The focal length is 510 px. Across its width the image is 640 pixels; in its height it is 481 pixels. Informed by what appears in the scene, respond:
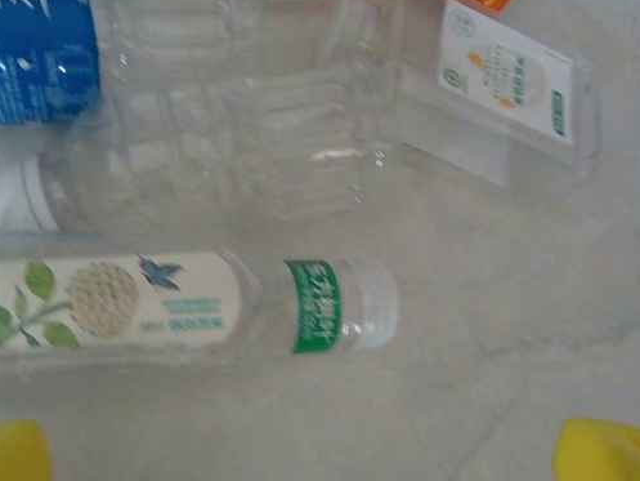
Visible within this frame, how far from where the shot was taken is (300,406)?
0.761 ft

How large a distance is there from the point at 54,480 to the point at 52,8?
0.572 feet

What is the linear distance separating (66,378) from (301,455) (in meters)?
0.107

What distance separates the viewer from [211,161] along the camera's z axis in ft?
0.811

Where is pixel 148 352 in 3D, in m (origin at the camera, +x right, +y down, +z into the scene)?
(-0.055, 0.036, 0.160)

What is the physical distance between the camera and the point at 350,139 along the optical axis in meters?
0.279

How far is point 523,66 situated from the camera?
286mm

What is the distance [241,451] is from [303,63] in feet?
0.682

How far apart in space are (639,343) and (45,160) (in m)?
0.357

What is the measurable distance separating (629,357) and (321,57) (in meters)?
0.266

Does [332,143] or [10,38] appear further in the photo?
[332,143]

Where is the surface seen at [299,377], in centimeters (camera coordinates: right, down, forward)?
(-1.0, 6.4, 23.6)

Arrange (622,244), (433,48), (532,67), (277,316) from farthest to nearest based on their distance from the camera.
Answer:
(622,244) > (532,67) > (433,48) > (277,316)

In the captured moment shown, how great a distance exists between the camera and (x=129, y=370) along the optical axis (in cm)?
20.8

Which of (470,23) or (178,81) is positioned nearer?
(178,81)

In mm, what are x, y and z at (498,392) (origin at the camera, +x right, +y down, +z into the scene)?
(98, 83, 278)

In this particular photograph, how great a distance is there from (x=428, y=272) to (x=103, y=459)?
18.4 cm

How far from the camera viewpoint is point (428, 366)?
0.870 ft

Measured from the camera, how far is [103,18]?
0.211 metres

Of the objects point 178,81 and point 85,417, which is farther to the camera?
point 178,81

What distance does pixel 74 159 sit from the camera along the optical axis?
205 millimetres

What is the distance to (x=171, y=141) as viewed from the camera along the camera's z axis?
0.234 meters

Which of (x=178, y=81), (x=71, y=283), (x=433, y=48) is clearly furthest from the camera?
(x=433, y=48)
